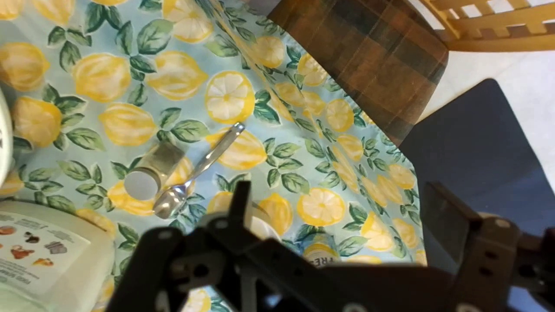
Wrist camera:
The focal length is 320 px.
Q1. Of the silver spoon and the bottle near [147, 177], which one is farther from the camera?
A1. the silver spoon

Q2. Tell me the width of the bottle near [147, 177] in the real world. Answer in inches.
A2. 1.6 inches

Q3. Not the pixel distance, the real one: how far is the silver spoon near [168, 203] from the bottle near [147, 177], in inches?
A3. 4.5 inches

